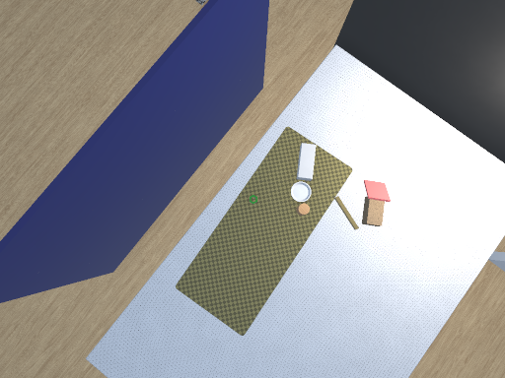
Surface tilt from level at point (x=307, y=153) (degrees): 0
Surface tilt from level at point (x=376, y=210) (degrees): 0
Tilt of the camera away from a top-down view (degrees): 8
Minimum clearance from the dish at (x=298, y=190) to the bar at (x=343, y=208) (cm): 7.8
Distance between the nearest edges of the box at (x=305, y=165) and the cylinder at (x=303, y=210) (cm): 8.1
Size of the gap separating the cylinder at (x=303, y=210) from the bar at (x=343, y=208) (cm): 9.7
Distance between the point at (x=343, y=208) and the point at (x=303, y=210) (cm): 14.0
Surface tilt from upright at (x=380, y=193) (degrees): 46
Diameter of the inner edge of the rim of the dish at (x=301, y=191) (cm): 6.0
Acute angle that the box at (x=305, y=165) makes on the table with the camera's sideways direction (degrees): 83
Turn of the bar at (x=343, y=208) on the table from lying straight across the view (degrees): 59
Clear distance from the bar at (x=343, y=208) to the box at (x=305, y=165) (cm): 9.5
